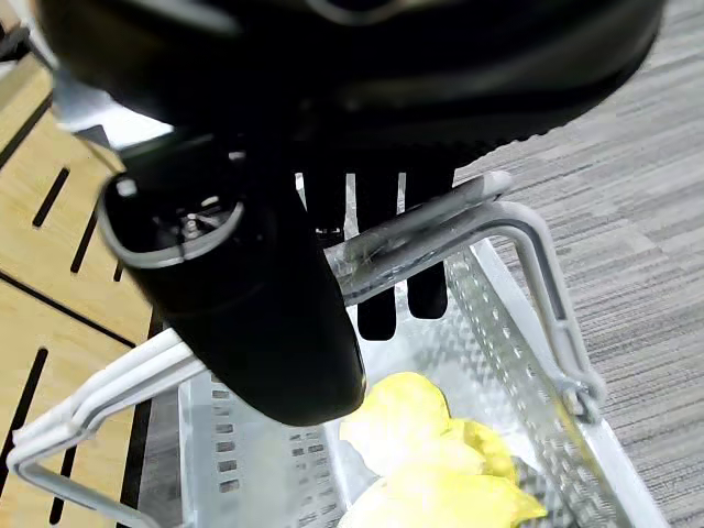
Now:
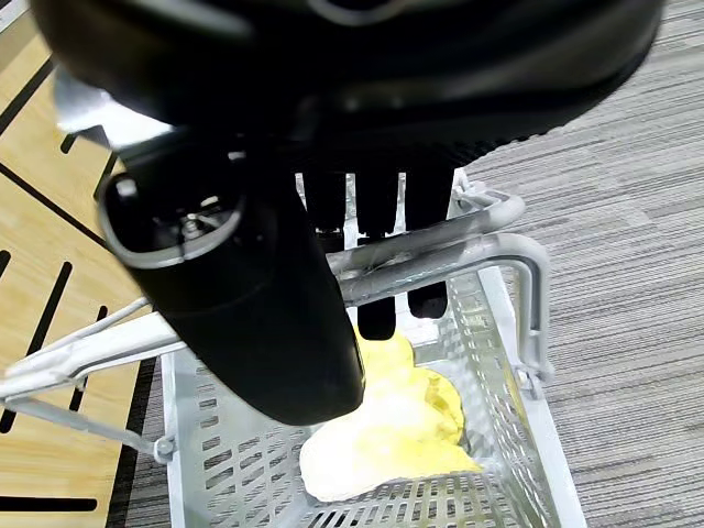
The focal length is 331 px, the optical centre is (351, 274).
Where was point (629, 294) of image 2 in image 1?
[649, 326]
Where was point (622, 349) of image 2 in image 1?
[652, 388]
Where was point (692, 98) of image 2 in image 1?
[668, 116]
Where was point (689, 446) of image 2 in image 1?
out of view
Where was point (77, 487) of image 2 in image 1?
out of view
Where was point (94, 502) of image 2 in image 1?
out of view
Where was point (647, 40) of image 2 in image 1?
on the gripper
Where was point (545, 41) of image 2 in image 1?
on the gripper
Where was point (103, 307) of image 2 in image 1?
hidden
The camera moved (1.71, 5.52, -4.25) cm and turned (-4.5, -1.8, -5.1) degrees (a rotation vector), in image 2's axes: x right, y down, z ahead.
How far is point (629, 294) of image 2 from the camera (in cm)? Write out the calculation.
Match in image 1: (649, 326)
Lens distortion: small
Without the rotation = (649, 326) rotated by (4.5, 1.8, 5.1) degrees = (660, 328)
Disparity in y = 328 - 294 = 34 px
Pixels from centre = 328 - 274 = 54 px
Depth = (focal length * move down - pixels from centre * move ahead) / disparity = (331 * 5.52 - 54 * (-4.25)) / 34 = (1827.12 - (-229.5)) / 34 = 2056.62 / 34 = 60.5 cm
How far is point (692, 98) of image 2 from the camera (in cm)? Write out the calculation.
Match in image 1: (668, 116)
Lens distortion: small
Without the rotation = (668, 116) rotated by (4.5, 1.8, 5.1) degrees = (717, 109)
Disparity in x = 717 - 692 = 25 px
Pixels from centre = 717 - 351 = 366 px
Depth = (focal length * move right - pixels from centre * move ahead) / disparity = (331 * 1.71 - 366 * (-4.25)) / 25 = (566.01 - (-1555.5)) / 25 = 2121.51 / 25 = 84.9 cm
